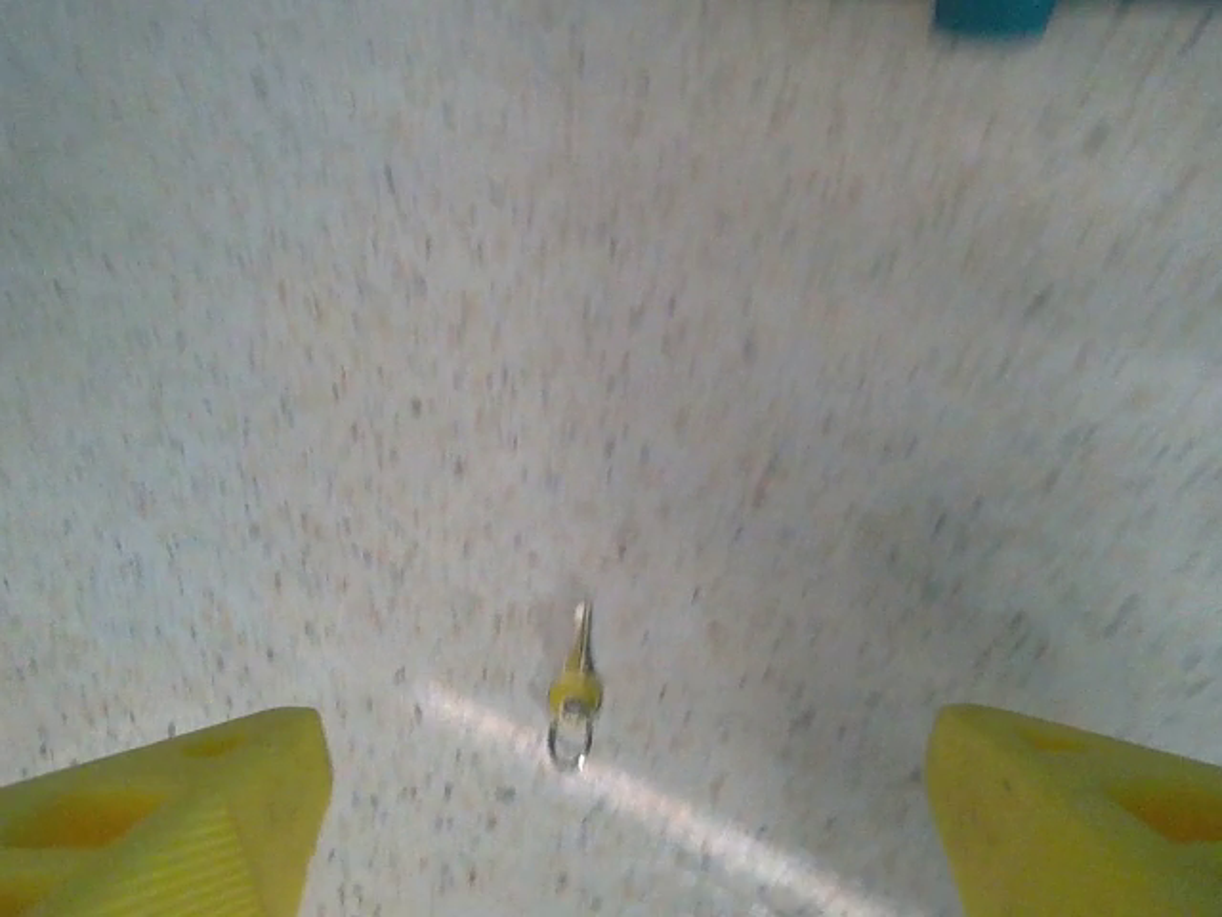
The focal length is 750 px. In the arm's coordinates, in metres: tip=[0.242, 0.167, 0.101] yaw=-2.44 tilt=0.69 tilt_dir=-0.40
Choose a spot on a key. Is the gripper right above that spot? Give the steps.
Key: at (575, 684)
Where the gripper would land: (758, 662)
Offset right in the image ~ -0.047 m
Offset up in the image ~ -0.007 m
Image right, in the arm's axes = (cos(yaw), sin(yaw)) = (cos(-2.44), sin(-2.44)) = (-0.764, -0.645)
Image up, in the arm's axes = (-sin(yaw), cos(yaw)) = (0.645, -0.764)
Move = offset right * image right + offset up * image up = -0.047 * (-0.764, -0.645) + (-0.007) * (0.645, -0.764) = (0.031, 0.036) m
Goal = tip + move = (0.242, 0.167) + (0.031, 0.036) = (0.273, 0.203) m
Distance to move = sqrt(0.031**2 + 0.036**2) = 0.048 m
Lined up (within 0.02 m)? 0.048 >= 0.02, so no
